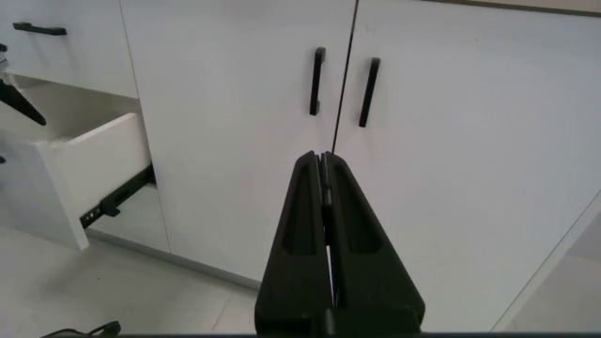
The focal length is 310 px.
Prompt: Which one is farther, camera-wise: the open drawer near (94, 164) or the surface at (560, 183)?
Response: the open drawer near (94, 164)

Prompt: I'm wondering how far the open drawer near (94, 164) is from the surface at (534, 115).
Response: about 28.6 inches

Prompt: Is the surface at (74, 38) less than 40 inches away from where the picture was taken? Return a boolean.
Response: true

